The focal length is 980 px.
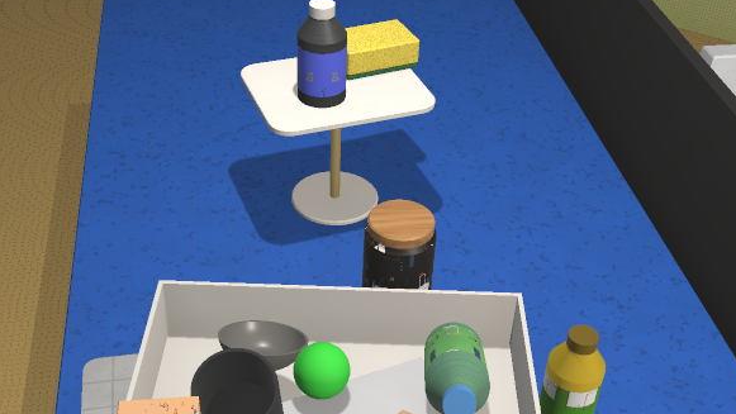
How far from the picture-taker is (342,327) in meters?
1.11

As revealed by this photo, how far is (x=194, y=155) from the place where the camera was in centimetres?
140.8

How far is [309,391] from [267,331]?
112mm

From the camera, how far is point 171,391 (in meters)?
1.04

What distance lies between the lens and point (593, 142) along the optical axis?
1.48 m

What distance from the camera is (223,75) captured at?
159.6 centimetres

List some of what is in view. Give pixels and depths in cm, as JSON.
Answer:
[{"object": "sponge", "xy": [380, 50], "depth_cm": 123.3}, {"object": "jar", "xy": [399, 246], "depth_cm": 105.7}, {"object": "ball", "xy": [322, 370], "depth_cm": 93.9}, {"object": "bowl", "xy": [265, 341], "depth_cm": 103.1}]

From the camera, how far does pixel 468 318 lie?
1.10m

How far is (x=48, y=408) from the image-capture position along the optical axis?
1813mm

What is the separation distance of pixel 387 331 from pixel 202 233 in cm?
30.1

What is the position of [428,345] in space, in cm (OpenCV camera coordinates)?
(6.2, 14.1, 99.0)

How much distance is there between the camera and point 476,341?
984 mm

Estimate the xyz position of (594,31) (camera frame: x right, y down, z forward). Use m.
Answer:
(0.348, -0.270, 1.507)
